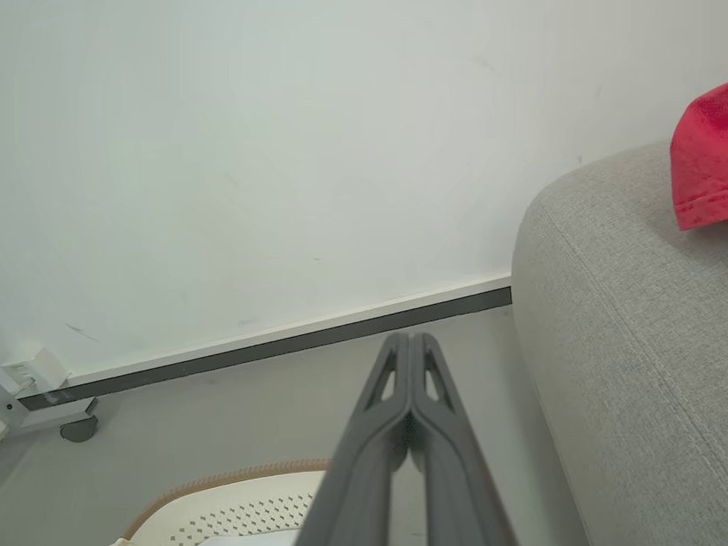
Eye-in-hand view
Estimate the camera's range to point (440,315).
83.6 cm
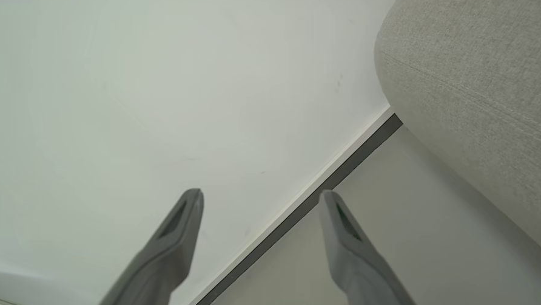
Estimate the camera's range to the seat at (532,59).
20.1 cm
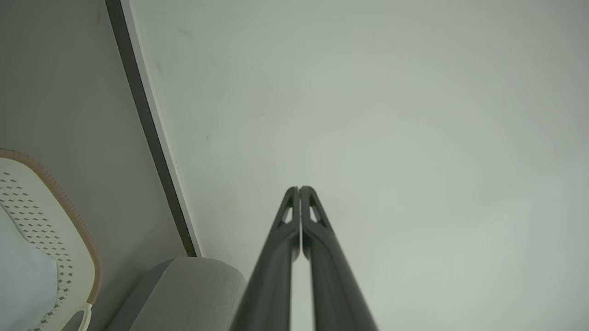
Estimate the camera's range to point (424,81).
59.2 cm
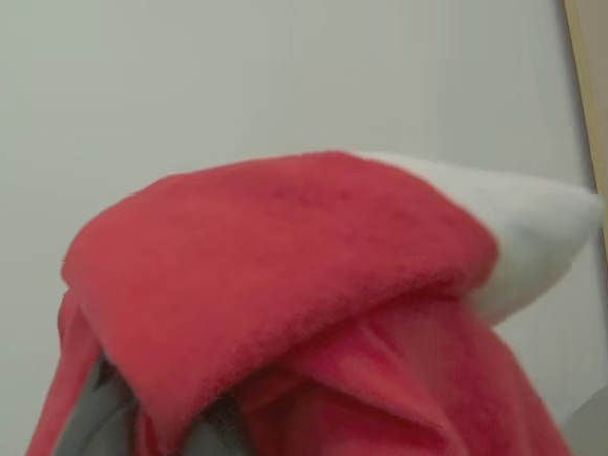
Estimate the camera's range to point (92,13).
53.0 cm
